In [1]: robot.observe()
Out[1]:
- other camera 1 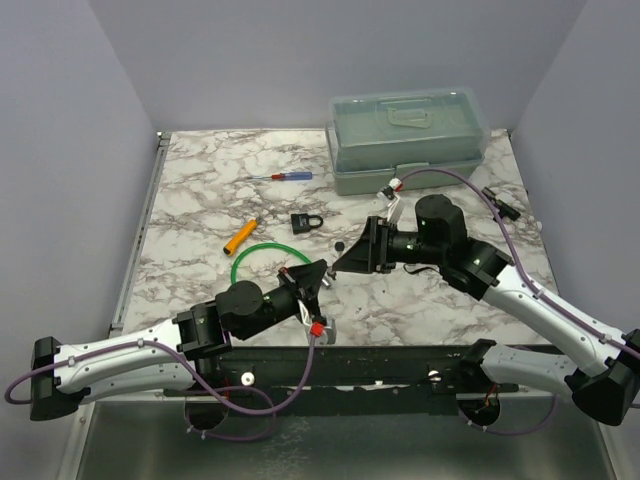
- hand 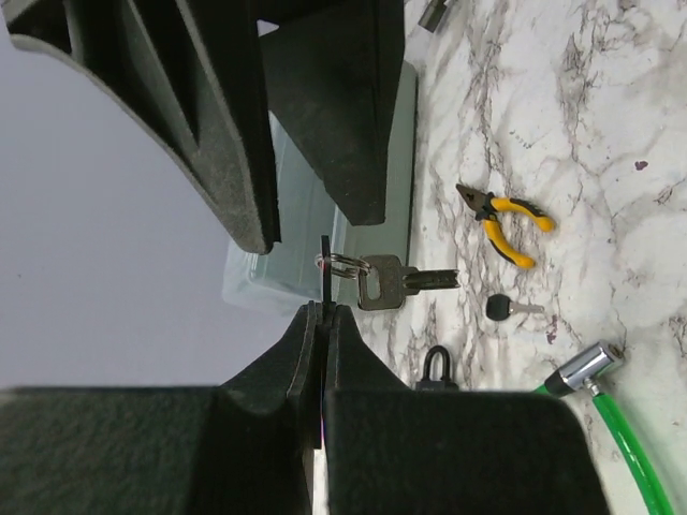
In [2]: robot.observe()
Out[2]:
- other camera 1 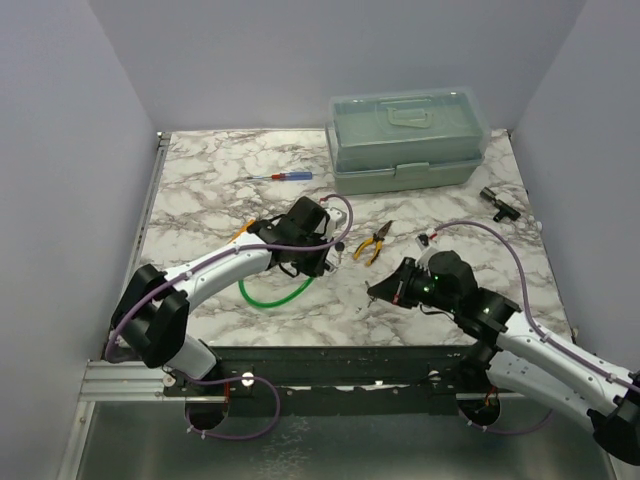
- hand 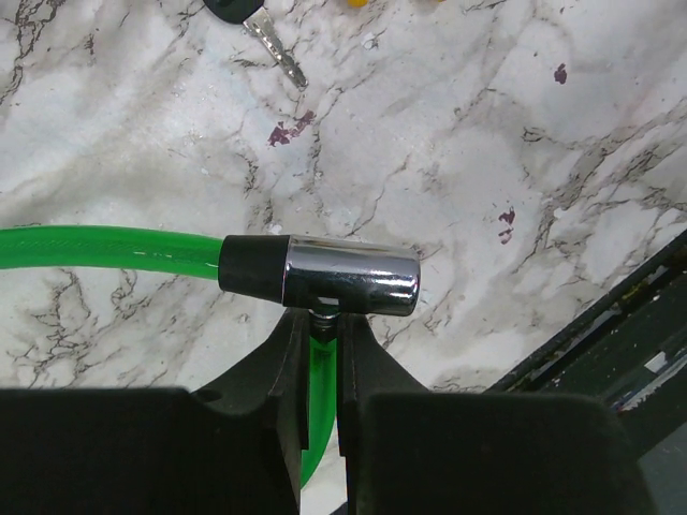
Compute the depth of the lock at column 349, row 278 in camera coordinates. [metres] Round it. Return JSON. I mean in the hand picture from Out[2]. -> {"value_m": 0.12}
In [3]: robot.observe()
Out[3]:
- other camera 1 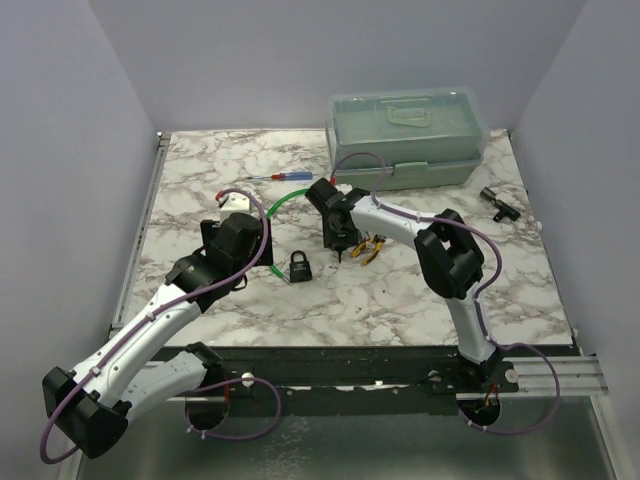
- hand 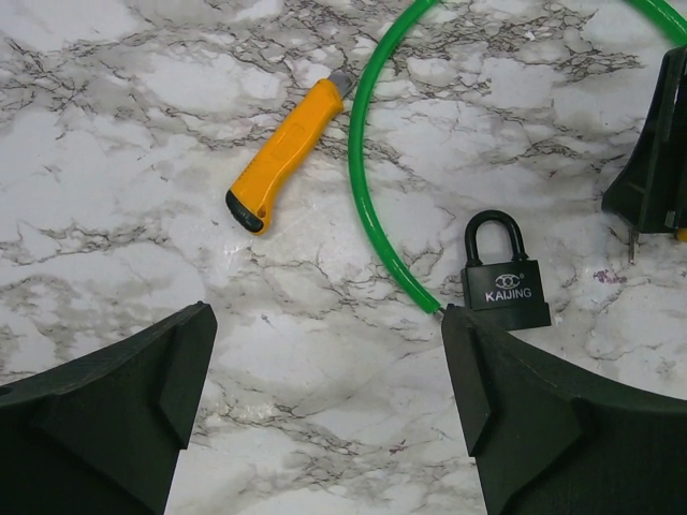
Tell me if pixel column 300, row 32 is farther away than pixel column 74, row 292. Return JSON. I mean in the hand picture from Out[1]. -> {"value": false}
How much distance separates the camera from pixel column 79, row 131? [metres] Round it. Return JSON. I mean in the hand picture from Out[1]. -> {"value_m": 0.66}
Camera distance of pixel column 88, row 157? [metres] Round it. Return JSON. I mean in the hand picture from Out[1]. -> {"value_m": 0.66}
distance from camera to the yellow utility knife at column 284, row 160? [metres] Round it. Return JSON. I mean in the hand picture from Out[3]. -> {"value_m": 0.31}
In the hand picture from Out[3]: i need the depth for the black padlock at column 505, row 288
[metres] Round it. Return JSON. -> {"value_m": 0.29}
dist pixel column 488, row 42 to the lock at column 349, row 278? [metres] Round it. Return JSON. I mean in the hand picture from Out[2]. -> {"value_m": 0.16}
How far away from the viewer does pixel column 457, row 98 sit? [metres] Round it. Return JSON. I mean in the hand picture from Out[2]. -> {"value_m": 0.21}
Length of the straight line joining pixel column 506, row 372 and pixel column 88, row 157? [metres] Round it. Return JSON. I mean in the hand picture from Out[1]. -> {"value_m": 0.68}
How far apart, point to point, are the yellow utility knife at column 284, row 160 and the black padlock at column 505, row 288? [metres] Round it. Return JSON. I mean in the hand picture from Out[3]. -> {"value_m": 0.18}
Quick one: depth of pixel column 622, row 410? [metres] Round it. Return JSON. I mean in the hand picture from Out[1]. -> {"value_m": 0.29}
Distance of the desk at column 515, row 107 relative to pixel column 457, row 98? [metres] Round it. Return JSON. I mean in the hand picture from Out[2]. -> {"value_m": 0.03}
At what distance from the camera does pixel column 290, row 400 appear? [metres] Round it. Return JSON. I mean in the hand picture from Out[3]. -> {"value_m": 0.31}
